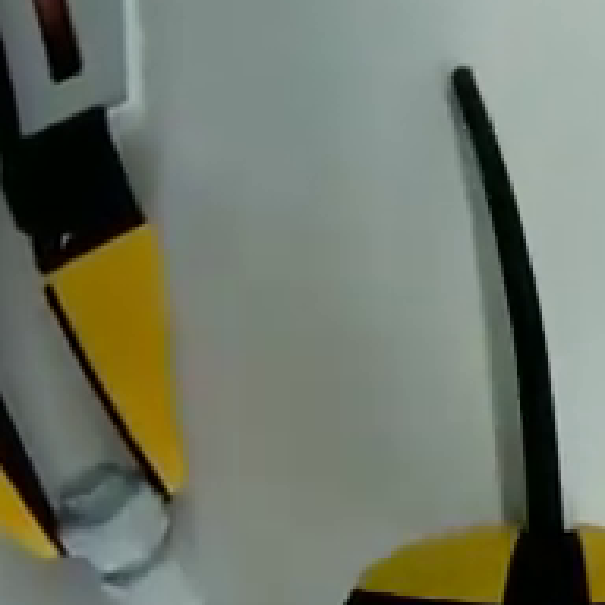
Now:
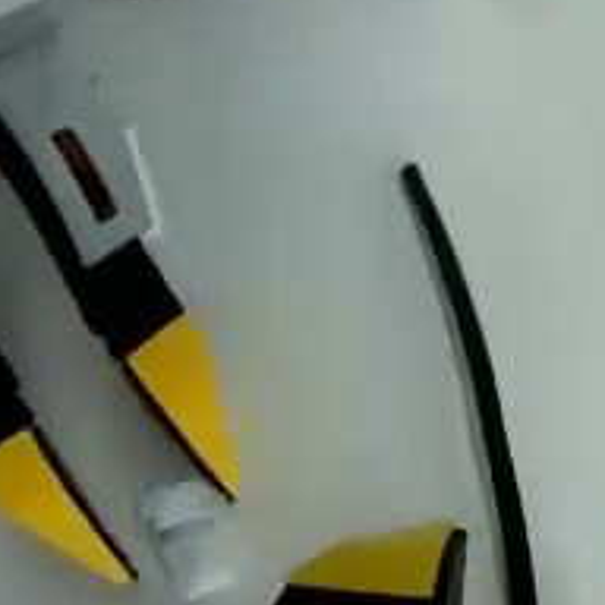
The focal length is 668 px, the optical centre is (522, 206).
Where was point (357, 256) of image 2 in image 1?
[388, 168]
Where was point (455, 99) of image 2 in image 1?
[535, 1]
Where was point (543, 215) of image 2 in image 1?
out of view
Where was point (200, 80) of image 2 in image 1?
out of view
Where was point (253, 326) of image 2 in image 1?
[247, 235]
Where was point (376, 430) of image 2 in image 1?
[376, 389]
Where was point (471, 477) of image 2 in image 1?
[485, 469]
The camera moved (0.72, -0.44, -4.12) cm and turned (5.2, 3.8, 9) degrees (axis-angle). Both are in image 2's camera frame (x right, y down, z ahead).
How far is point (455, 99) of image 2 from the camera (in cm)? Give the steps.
In image 1: (535, 1)
Lens distortion: too large to triangulate
Estimated depth: about 25.0 cm
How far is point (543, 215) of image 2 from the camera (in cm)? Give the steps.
In image 1: out of view, so can't triangulate
Estimated depth: about 21.9 cm
